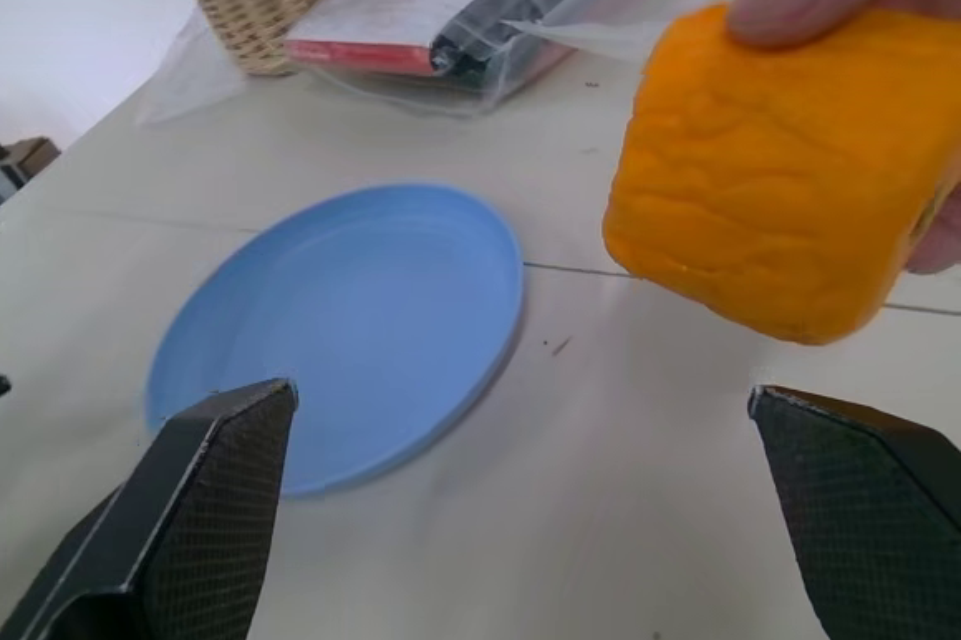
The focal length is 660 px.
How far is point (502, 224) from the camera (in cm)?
31.3
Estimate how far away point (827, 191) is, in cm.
11.0
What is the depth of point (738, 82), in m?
0.122
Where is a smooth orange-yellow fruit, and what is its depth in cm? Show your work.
Position in the image: (777, 169)
Edge pixels: (631, 117), (942, 199)
Apparent span = √((942 - 631)² + (199 - 117)²) = 322 px
True span ≈ 5.7 cm
Distance = focal length · true span / apparent span = 660 · 5.7 / 322 = 11.7 cm
